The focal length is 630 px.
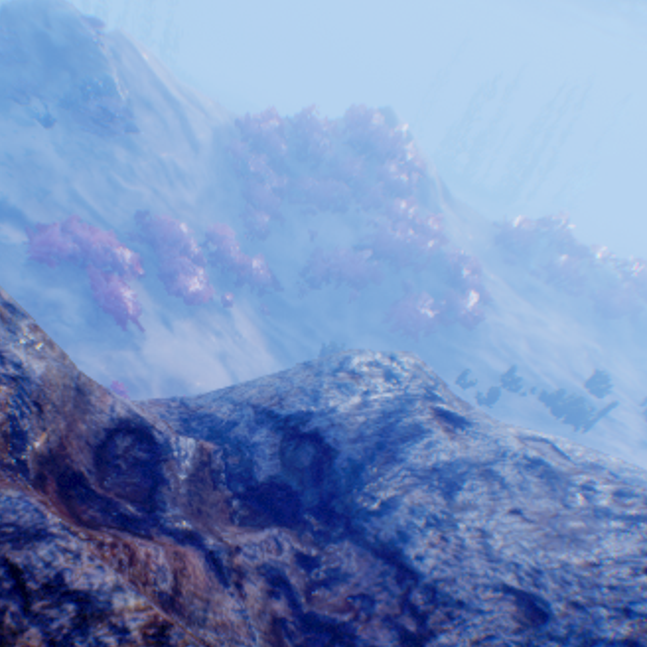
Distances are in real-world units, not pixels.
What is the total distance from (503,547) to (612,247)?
1861 inches

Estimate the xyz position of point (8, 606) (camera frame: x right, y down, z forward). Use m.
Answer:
(-1.37, 1.23, 2.43)

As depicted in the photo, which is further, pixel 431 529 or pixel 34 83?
pixel 34 83

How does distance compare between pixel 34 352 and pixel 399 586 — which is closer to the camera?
pixel 34 352

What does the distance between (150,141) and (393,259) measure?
7718 millimetres

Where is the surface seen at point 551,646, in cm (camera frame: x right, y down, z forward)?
(159, 230, 448)

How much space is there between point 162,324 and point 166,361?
46.2 inches

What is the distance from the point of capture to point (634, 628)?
175 inches

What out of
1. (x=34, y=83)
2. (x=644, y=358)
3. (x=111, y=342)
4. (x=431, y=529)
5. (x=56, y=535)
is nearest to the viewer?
(x=56, y=535)

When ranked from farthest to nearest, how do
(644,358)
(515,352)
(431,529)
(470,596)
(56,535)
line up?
(644,358), (515,352), (431,529), (470,596), (56,535)

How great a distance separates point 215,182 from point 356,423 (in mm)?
13784

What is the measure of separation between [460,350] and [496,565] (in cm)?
1393

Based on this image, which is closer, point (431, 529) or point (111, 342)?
point (431, 529)

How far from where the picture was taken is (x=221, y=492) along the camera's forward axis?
5.36m

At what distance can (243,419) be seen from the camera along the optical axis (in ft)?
20.1

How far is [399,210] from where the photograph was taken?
2064cm

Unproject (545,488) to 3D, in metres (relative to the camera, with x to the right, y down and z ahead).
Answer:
(2.28, 1.77, 6.90)

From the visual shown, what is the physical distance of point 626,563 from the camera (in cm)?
528

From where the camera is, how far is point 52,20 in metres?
16.8

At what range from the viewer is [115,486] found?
462cm

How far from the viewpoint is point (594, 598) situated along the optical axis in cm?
480

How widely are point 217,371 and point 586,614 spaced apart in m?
10.5

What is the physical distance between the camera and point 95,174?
15876 mm
